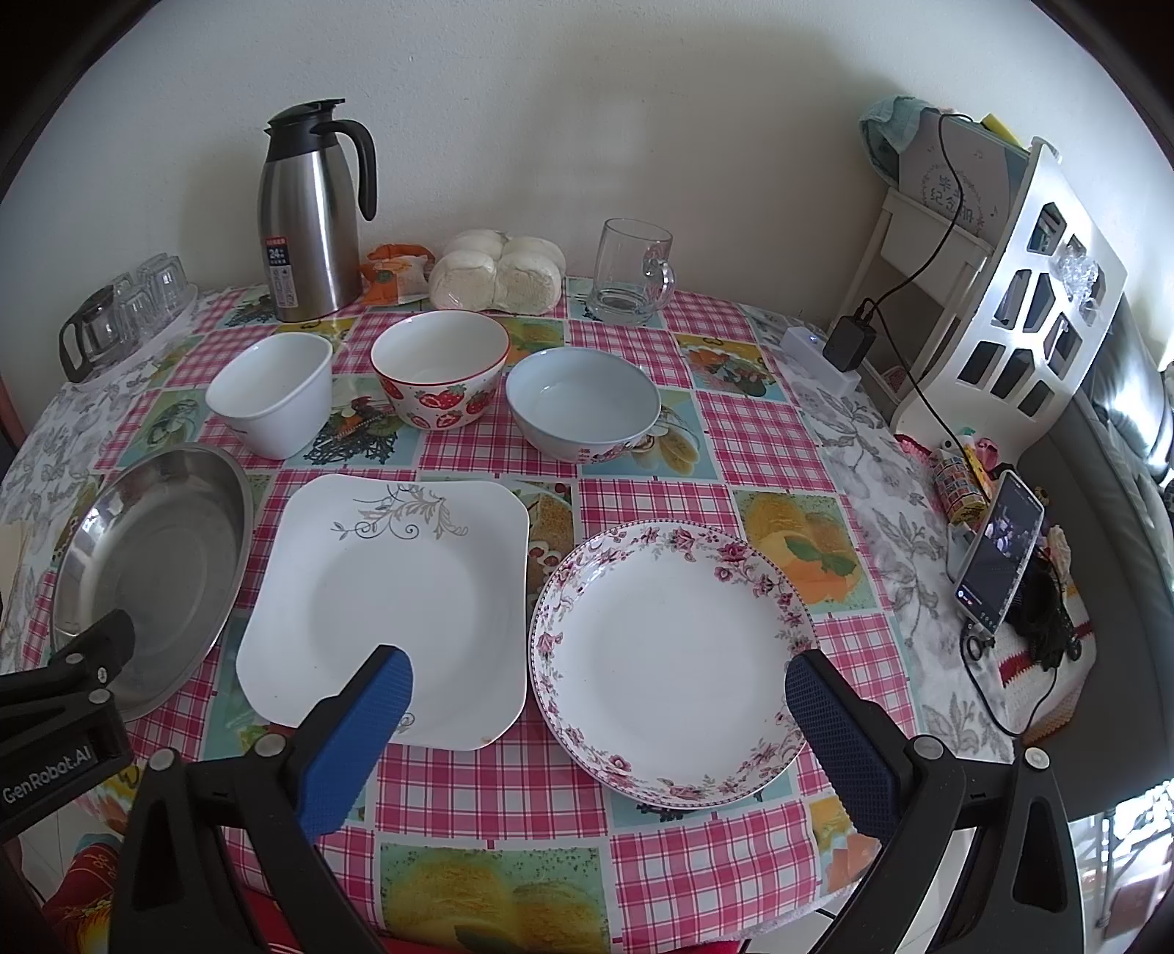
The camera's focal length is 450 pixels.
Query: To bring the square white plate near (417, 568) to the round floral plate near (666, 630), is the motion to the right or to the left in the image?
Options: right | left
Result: right
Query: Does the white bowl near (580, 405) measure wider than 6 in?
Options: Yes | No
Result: No
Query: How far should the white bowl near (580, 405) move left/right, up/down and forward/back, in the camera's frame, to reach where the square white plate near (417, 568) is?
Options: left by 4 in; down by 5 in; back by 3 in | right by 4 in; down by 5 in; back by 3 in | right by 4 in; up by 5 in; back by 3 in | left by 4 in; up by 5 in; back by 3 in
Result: left by 4 in; down by 5 in; back by 3 in
